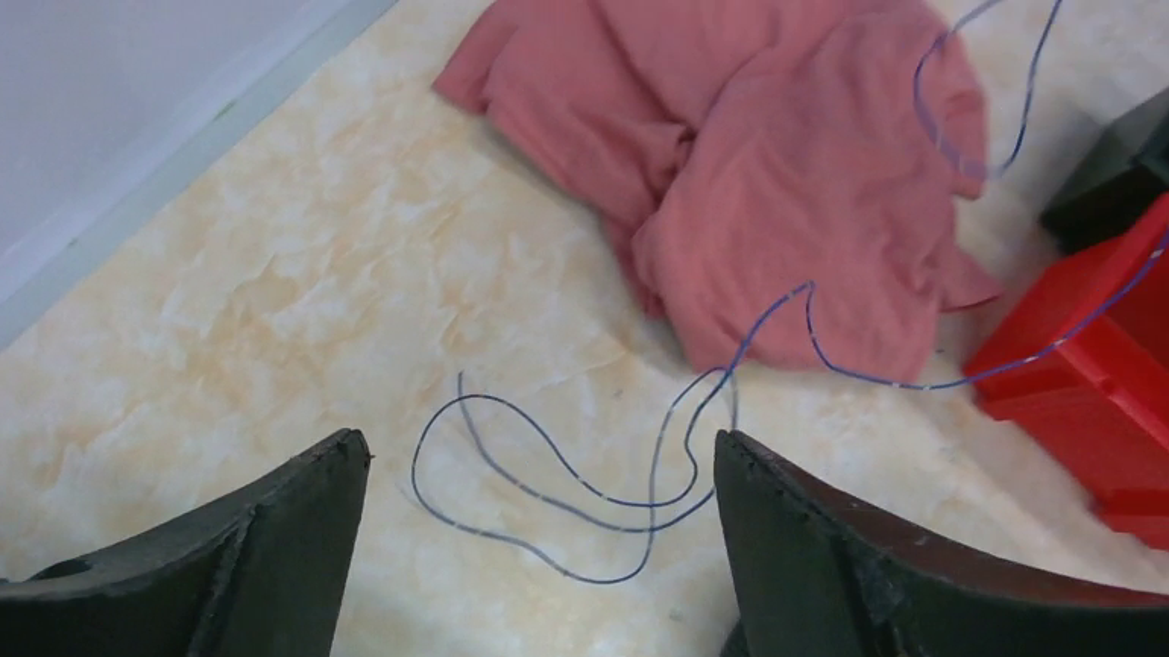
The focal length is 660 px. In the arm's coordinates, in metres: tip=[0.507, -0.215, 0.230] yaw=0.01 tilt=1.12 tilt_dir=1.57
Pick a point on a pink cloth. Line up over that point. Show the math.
Pink cloth: at (714, 114)
Spot straight below the gripper: (532, 498)
Offset right in the image ≈ 0.097 m
Offset up in the image ≈ 0.199 m
Image right, in the arm's axes = (cos(yaw), sin(yaw)) = (cos(0.01), sin(0.01)) = (1.000, 0.010)
Image up, in the arm's axes = (-sin(yaw), cos(yaw)) = (-0.010, 1.000)
Move = offset right · image right + offset up · image up = 0.097 · (1.000, 0.010) + 0.199 · (-0.010, 1.000) = (0.095, 0.200) m
Goal = tip + move = (0.507, -0.215) + (0.095, 0.200) = (0.602, -0.015) m
Distance to move = √(0.095² + 0.200²) = 0.221 m
Lined up to begin with (within 0.02 m)? 0.221 ≥ 0.02, so no
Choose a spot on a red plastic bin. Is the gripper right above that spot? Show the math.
Red plastic bin: at (1084, 398)
Spot straight below the gripper: (532, 498)
Offset right in the image ≈ 0.272 m
Offset up in the image ≈ 0.045 m
Image right, in the arm's axes = (cos(yaw), sin(yaw)) = (cos(0.01), sin(0.01)) = (1.000, 0.010)
Image up, in the arm's axes = (-sin(yaw), cos(yaw)) = (-0.010, 1.000)
Move = offset right · image right + offset up · image up = 0.272 · (1.000, 0.010) + 0.045 · (-0.010, 1.000) = (0.272, 0.048) m
Goal = tip + move = (0.507, -0.215) + (0.272, 0.048) = (0.779, -0.167) m
Distance to move = √(0.272² + 0.048²) = 0.276 m
Lined up (within 0.02 m)? 0.276 ≥ 0.02, so no
